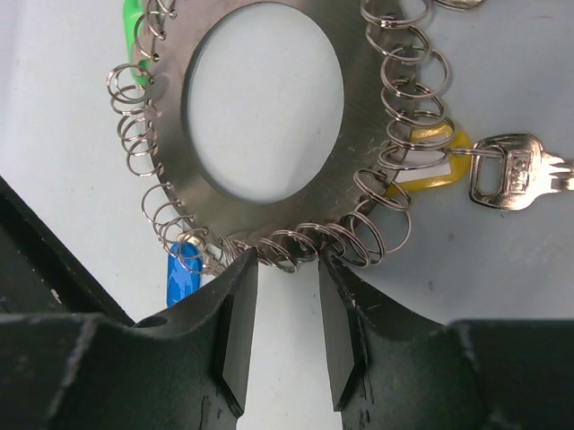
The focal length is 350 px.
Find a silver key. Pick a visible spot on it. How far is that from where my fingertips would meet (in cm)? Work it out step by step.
Where the fingertips would meet: pixel (288, 256), depth ≈ 14.9 cm
Silver key: pixel (533, 174), depth ≈ 11.4 cm
Forward = object depth - fingertip depth = 11.4 - 14.9 = -3.5 cm
Right of the fingertips ≈ 8.1 cm
Down from the fingertips ≈ -3.1 cm
Straight-line distance = √(forward² + right² + down²) = √((-3.5)² + 8.1² + (-3.1)²) = 9.4 cm
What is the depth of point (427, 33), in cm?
12.9
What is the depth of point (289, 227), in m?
0.156
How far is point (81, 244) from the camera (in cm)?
24.8
